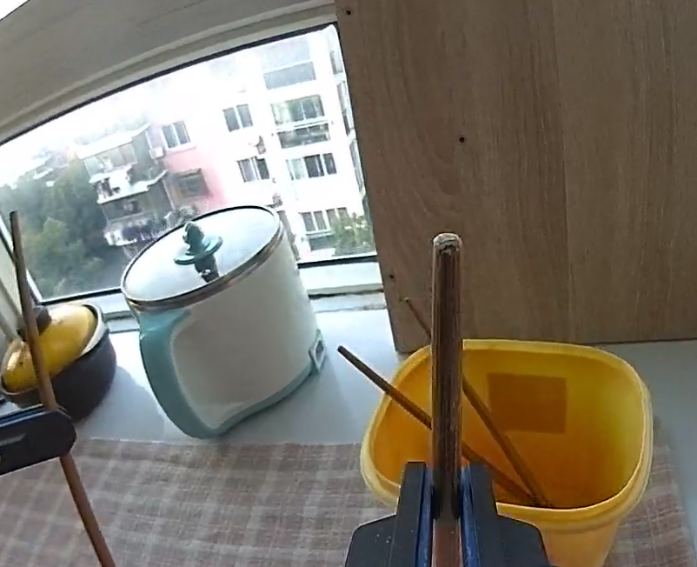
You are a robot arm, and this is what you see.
**Question:** Can you tell how much farther the camera is from the point at [424, 429] than from the yellow tub at [587, 510]?
**Answer:** approx. 108 millimetres

**Question:** Can you tell how much farther the camera is from the point at [93, 507] than from the point at [563, 62]?
**Answer:** approx. 80 millimetres

**Question:** Can you tell how much farther the camera is from the point at [374, 167] than from the point at [392, 403]?
**Answer:** approx. 170 millimetres

